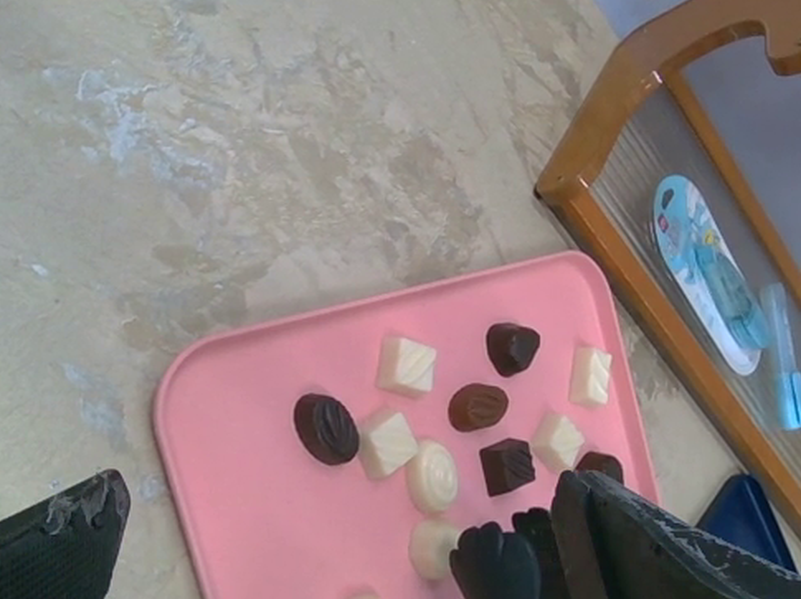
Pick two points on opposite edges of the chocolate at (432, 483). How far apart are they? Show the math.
Physical size: about 3.7 cm
Endpoints: (428, 441), (436, 513)
Apparent size = sqrt((436 - 428)^2 + (513 - 441)^2) = 72 px
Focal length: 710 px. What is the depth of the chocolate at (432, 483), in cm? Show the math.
Depth = focal length * physical size / apparent size = 710 * 3.7 / 72 = 36.5 cm
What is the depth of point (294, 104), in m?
0.344
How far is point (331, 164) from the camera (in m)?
0.354
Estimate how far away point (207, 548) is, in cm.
29.5
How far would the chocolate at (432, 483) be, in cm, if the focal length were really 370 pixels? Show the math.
Depth = focal length * physical size / apparent size = 370 * 3.7 / 72 = 19.0 cm
